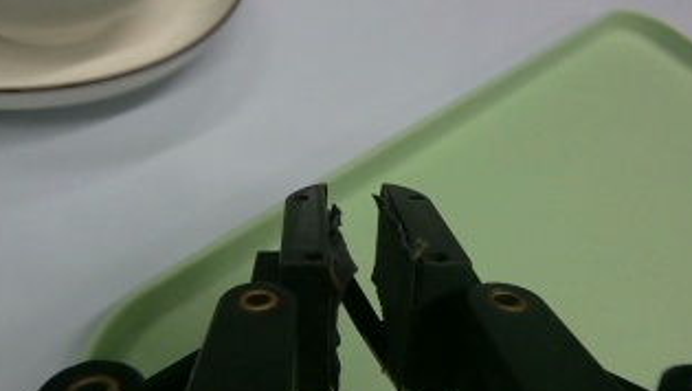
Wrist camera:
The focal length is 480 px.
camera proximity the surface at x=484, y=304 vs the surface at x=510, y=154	the surface at x=484, y=304
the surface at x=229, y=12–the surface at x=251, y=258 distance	99 mm
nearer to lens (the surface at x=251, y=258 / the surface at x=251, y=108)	the surface at x=251, y=258
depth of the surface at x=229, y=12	187 mm
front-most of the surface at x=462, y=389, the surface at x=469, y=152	the surface at x=462, y=389
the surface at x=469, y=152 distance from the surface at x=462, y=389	155 mm
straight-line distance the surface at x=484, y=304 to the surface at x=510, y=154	167 mm
